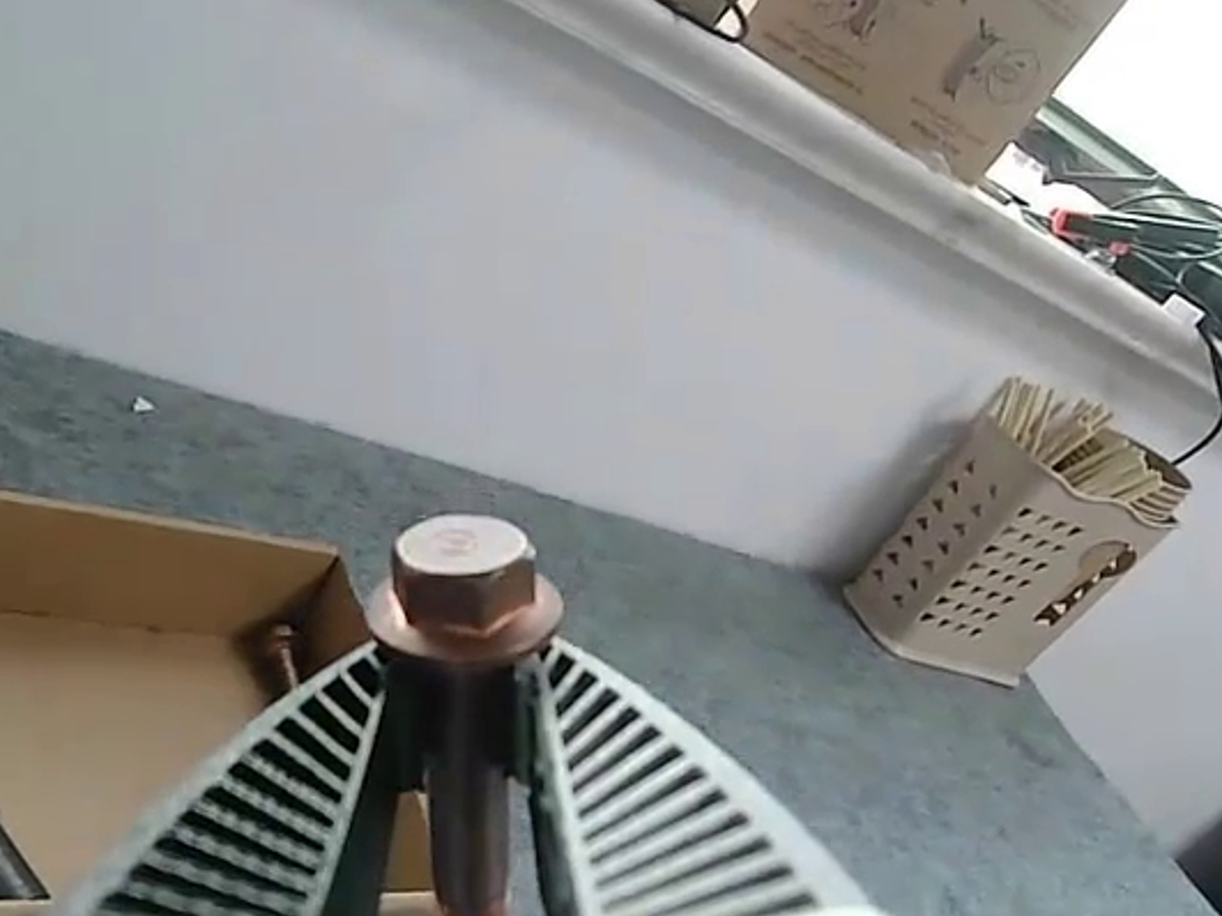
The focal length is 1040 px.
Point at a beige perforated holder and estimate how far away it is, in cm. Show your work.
Pixel: (1006, 555)
Edges: (927, 661), (1067, 484)
Size in pixels = √((1067 − 927)² + (661 − 484)²) = 226 px
Real size ≈ 14.8 cm
Depth = focal length × real size / size in pixels = 1040 × 14.8 / 226 = 68.1 cm
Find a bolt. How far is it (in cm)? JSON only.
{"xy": [466, 615], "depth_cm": 10.6}
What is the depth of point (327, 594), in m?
0.40
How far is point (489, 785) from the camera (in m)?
0.12
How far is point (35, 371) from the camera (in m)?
0.48
